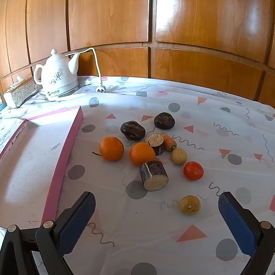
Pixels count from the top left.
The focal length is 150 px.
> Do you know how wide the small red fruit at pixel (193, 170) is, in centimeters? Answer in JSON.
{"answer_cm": 3.2}
